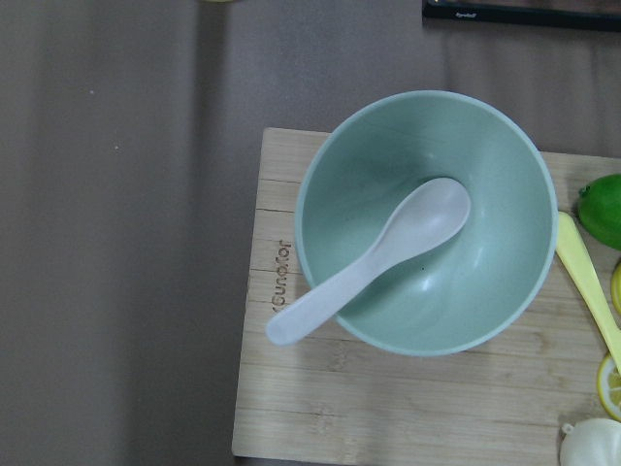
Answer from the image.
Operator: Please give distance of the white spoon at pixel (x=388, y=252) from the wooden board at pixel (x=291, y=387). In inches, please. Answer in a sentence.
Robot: The distance is about 5.2 inches.
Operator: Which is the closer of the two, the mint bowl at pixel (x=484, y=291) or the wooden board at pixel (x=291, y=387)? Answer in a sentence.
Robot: The mint bowl is nearer the lens.
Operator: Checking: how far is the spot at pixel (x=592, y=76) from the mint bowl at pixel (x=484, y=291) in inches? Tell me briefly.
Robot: roughly 9.2 inches
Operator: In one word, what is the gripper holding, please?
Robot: Nothing
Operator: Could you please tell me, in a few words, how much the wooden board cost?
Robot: Can't tell from the photo.
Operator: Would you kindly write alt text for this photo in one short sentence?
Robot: A white spoon rests in a pale green bowl on a wooden board.
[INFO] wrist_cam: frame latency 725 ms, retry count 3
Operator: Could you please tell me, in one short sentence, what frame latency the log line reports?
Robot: The log line reports a frame latency of 725 ms.
